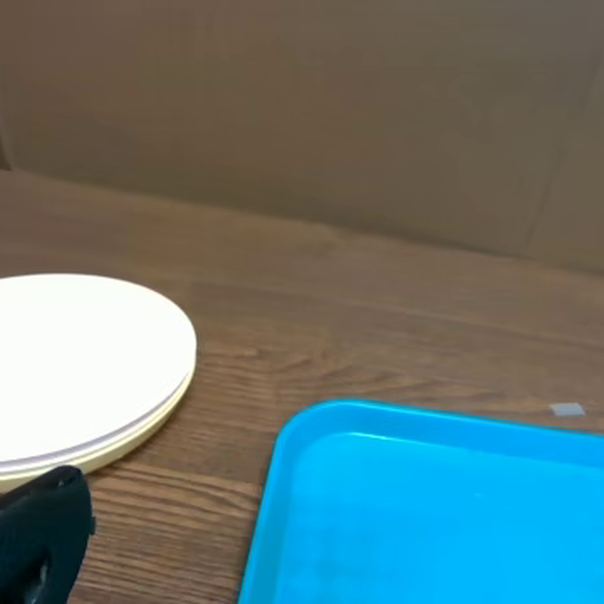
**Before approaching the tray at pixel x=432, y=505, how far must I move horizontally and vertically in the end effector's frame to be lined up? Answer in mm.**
44 millimetres to the right / 160 millimetres down

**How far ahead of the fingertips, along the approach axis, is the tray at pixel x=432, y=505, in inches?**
5.9 inches

